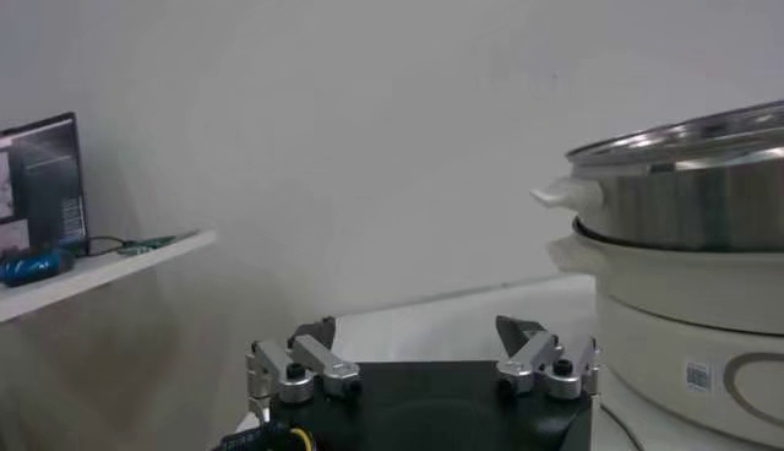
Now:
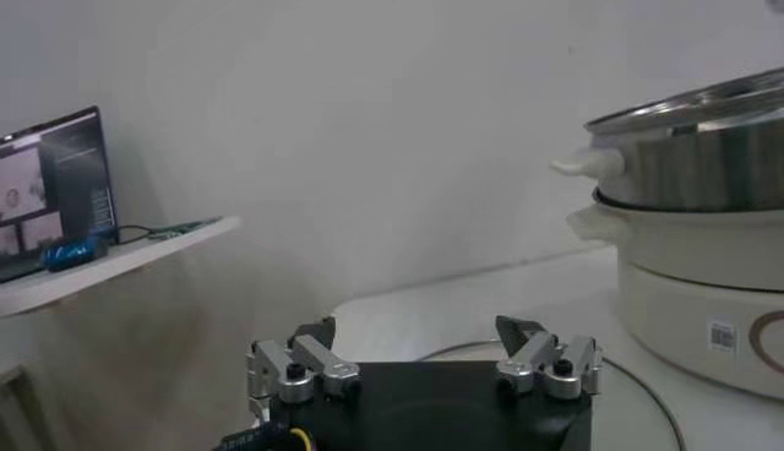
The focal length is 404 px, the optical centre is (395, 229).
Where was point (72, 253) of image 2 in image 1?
[34, 266]
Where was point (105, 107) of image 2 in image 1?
[84, 112]
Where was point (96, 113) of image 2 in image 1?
[72, 119]
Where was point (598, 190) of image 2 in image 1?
[578, 220]
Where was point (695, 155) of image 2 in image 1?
[673, 192]
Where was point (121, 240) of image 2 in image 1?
[92, 252]
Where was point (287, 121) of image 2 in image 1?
[270, 136]
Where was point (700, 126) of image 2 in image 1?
[677, 165]
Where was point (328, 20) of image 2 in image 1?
[316, 37]
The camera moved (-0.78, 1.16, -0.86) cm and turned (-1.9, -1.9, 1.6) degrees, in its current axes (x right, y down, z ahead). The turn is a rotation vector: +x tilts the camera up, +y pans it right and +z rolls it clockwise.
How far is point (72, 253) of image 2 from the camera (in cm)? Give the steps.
Match in image 1: (34, 266)
Lens distortion: small
Without the rotation = (34, 266) rotated by (1.9, 1.9, -1.6) degrees = (59, 261)
Disparity in x = 59 - 72 = -13 px
Pixels from centre = 59 - 395 = -336 px
Depth = (focal length × move right - pixels from centre × move ahead) / disparity = (404 × (-0.78) - (-336) × (-0.86)) / (-13) = (-315.12 - 288.96) / (-13) = -604.08 / (-13) = 46.5 cm
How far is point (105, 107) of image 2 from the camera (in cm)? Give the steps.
Match in image 1: (84, 112)
Lens distortion: small
Without the rotation = (84, 112) rotated by (1.9, 1.9, -1.6) degrees = (99, 109)
Disparity in x = 99 - 105 = -6 px, too small to triangulate
Depth by eye ≈ 77.4 cm
